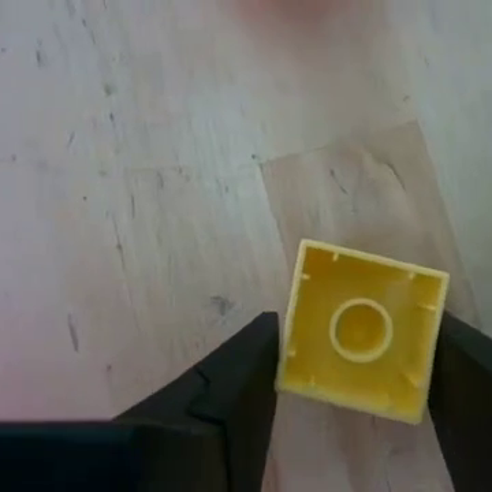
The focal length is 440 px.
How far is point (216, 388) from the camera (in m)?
0.07
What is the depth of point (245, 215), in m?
0.12
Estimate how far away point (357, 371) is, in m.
0.09
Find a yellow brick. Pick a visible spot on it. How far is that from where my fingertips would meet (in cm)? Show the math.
Where the fingertips would meet: at (350, 327), depth ≈ 11.0 cm
Yellow brick: at (365, 305), depth ≈ 9.3 cm
Ahead = object depth - fingertip depth = 9.3 - 11.0 = -1.7 cm
Right of the fingertips ≈ 0.2 cm
Down from the fingertips ≈ -0.7 cm
Distance = sqrt(ahead^2 + right^2 + down^2) = sqrt((-1.7)^2 + 0.2^2 + (-0.7)^2) = 1.8 cm
